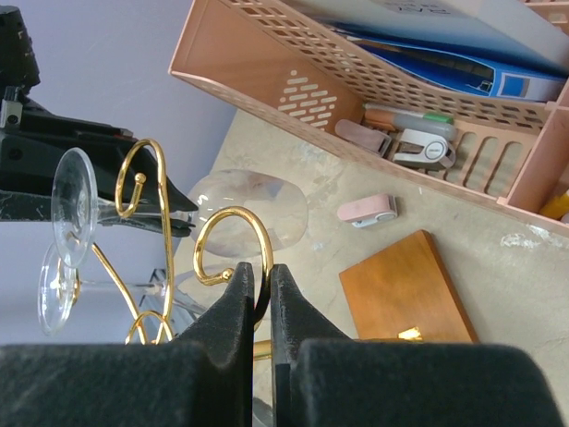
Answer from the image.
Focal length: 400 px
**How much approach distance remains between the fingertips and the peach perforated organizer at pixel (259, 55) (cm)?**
32.1 cm

